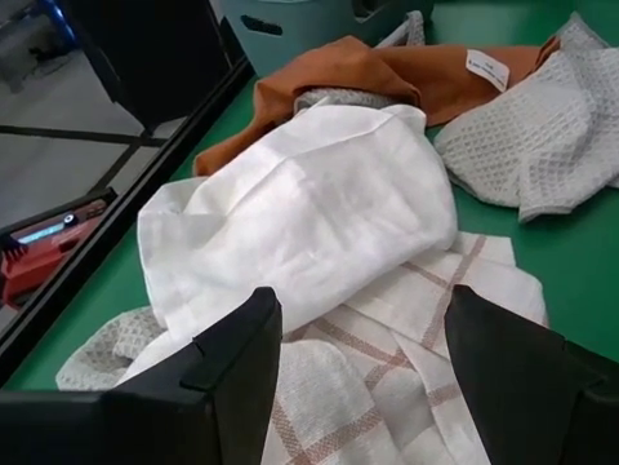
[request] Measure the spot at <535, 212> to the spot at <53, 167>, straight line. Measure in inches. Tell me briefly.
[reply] Approximately 98.4 inches.
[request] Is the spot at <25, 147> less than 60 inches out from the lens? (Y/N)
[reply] N
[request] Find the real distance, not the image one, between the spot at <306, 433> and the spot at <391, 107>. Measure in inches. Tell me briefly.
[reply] Estimated: 10.3 inches.
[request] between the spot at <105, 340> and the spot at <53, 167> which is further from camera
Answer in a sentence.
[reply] The farther one is the spot at <53, 167>.
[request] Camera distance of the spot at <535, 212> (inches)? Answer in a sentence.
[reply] I'd say 11.8 inches.
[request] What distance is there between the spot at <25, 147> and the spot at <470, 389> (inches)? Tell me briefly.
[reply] 116.5 inches or so.
